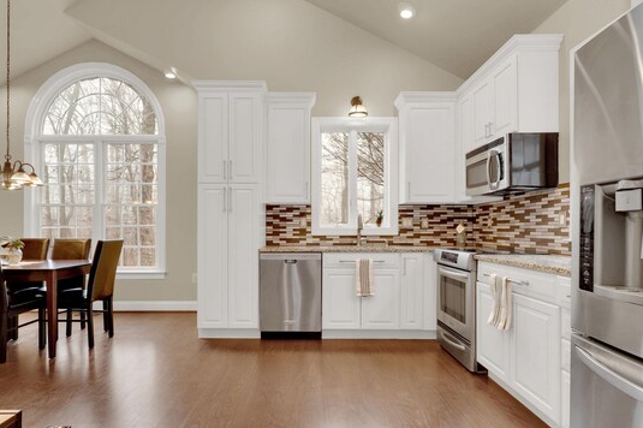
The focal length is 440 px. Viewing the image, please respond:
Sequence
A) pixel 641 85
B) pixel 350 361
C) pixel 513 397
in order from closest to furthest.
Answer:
pixel 641 85 → pixel 513 397 → pixel 350 361

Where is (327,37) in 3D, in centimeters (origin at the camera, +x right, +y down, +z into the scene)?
(6, -201, 508)

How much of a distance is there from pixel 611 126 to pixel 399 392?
2.19 m

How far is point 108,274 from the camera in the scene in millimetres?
4082

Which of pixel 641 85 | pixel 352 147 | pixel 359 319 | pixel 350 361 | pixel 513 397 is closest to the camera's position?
pixel 641 85

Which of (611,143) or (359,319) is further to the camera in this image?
(359,319)

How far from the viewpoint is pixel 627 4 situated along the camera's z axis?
8.68 ft

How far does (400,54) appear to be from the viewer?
5.06 meters

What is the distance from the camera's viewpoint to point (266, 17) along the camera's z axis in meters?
5.08

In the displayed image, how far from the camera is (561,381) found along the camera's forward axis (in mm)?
2228

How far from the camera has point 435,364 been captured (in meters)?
3.54

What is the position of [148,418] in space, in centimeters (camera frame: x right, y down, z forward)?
(-100, 118, 245)

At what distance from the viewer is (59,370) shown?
10.6 ft

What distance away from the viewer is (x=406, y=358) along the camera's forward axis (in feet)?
12.1

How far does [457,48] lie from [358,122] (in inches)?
48.1

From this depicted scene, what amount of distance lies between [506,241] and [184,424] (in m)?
3.09

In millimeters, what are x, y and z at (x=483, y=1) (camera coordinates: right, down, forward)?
(1328, -1740, 3703)

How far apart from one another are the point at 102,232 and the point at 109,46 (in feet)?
7.88

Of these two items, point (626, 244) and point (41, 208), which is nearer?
point (626, 244)

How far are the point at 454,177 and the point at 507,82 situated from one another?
1322mm

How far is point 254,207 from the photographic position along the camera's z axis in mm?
4238

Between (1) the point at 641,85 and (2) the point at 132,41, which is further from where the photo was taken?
(2) the point at 132,41

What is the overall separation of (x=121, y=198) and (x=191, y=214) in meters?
0.99
